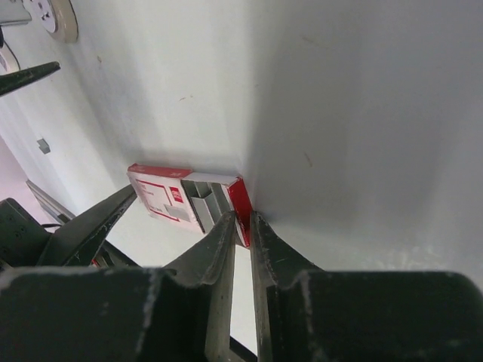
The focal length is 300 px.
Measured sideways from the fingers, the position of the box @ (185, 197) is 3.1 cm left.
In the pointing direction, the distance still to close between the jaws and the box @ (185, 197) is 1.2 cm.
